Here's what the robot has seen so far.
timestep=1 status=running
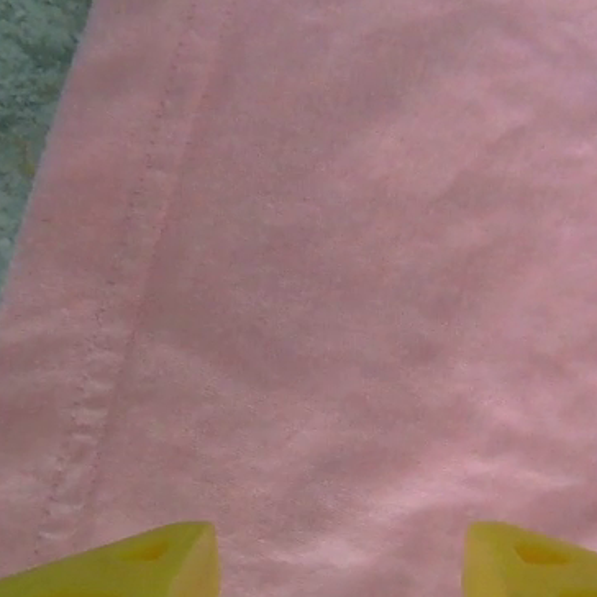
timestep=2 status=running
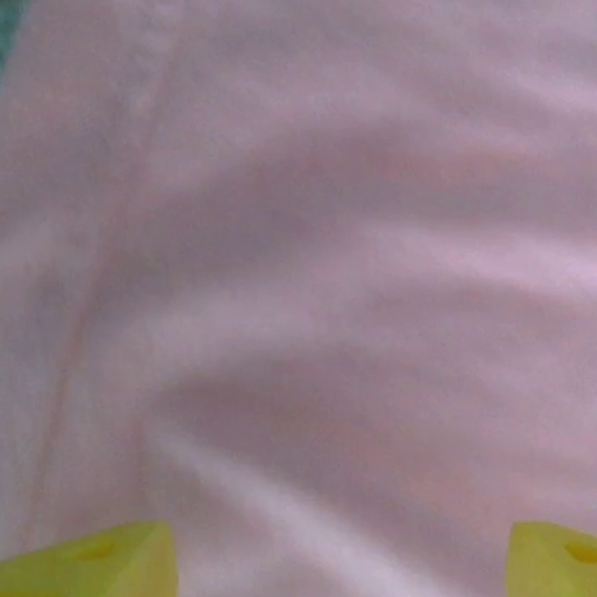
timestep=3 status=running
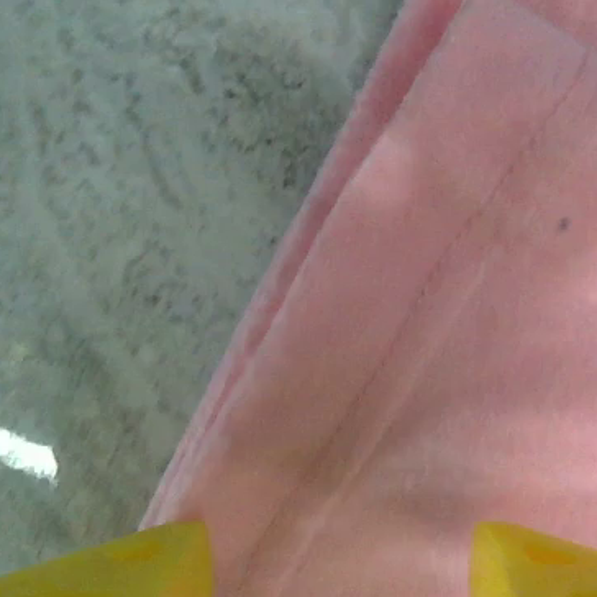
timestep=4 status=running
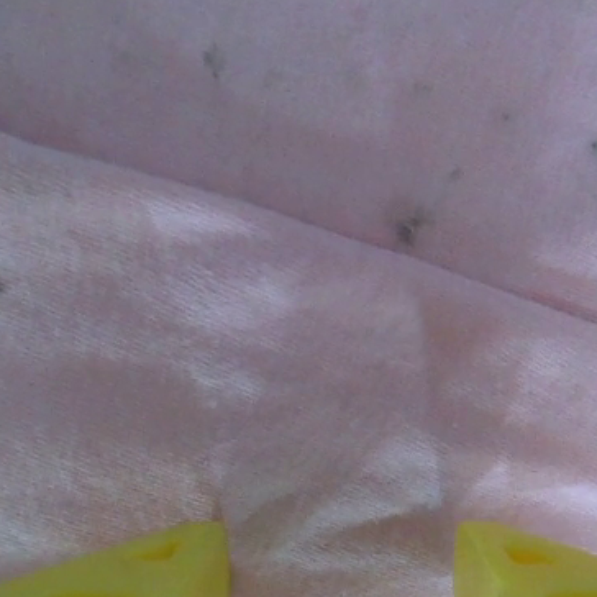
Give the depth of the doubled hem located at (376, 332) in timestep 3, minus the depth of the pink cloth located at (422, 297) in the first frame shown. -40 mm.
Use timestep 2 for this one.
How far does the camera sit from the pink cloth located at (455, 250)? Approx. 128 mm.
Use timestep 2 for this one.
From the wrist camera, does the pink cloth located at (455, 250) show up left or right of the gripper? Right.
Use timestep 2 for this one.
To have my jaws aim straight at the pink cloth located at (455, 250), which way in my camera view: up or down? Up.
